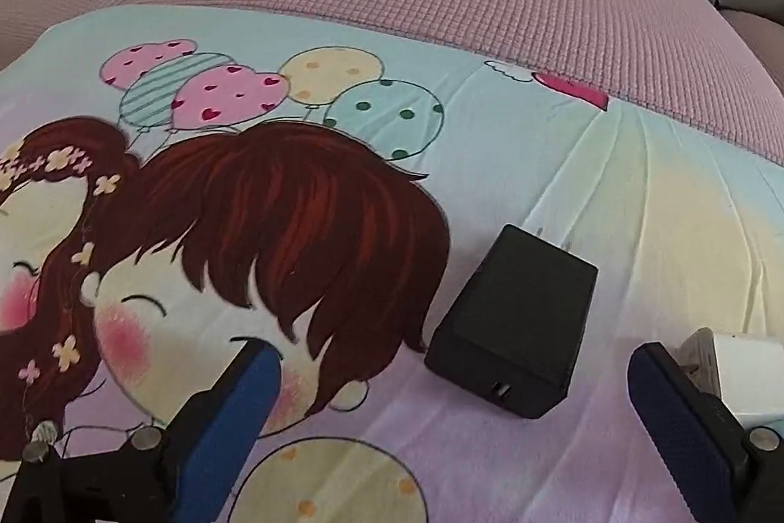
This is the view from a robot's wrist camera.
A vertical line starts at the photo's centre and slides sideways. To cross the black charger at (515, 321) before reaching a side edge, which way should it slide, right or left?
Right.
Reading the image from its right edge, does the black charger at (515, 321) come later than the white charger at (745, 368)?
Yes.
